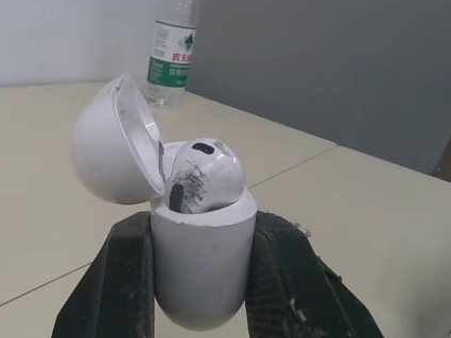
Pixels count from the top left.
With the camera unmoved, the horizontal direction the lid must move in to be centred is right.
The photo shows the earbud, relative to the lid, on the right.
